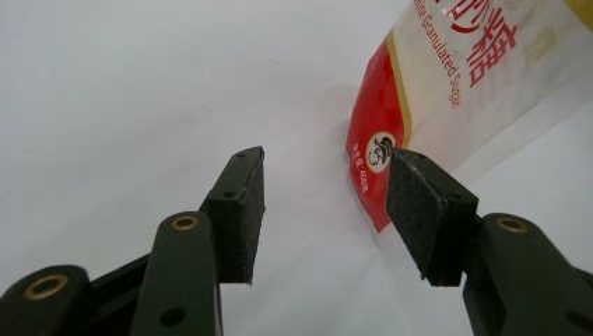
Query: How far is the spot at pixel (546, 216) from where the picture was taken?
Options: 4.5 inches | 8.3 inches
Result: 8.3 inches
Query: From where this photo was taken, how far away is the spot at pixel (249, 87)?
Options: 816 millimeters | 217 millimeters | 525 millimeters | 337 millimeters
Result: 217 millimeters
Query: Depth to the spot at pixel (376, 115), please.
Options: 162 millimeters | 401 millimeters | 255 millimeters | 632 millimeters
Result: 162 millimeters
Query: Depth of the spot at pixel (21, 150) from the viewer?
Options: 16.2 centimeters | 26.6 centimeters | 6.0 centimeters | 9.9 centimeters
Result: 16.2 centimeters
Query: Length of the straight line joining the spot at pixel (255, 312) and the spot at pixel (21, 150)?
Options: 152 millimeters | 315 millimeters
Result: 152 millimeters
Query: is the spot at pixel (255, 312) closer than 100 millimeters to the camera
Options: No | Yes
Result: No
